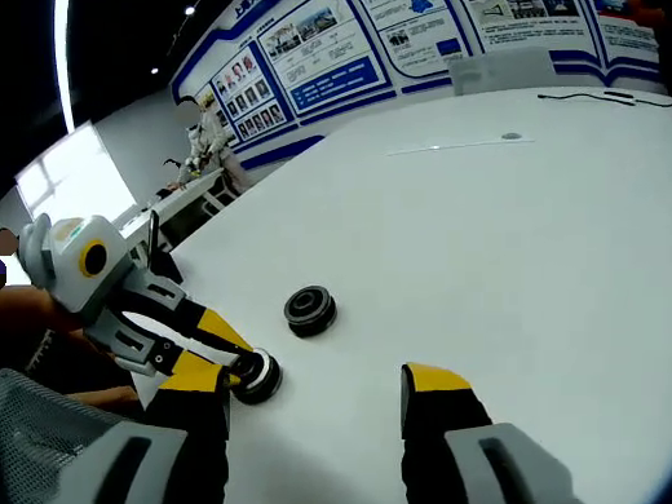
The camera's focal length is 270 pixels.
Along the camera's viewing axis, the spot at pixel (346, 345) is 7.6 inches out.
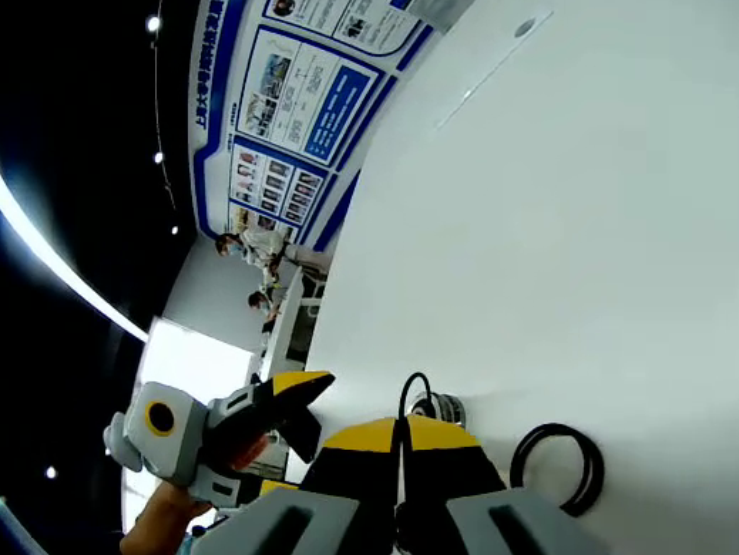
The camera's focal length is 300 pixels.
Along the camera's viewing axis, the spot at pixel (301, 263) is 89.8 inches out.
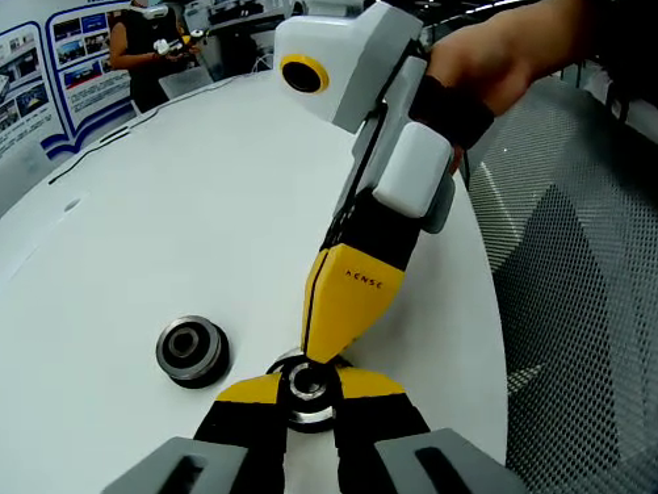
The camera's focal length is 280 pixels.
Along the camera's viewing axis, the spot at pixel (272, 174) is 12.5 inches out.
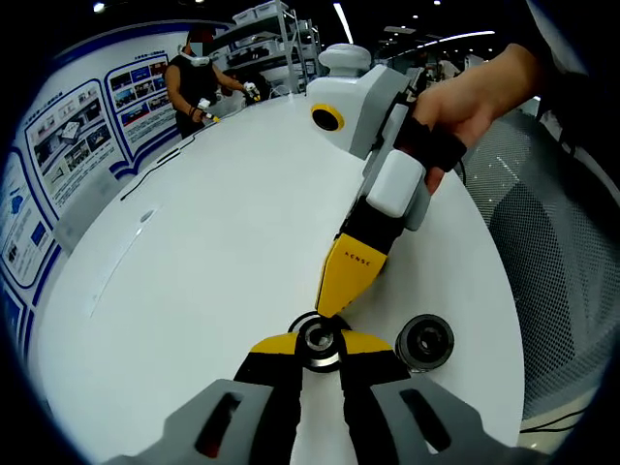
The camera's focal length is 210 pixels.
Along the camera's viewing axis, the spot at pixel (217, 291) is 7.3 inches out.
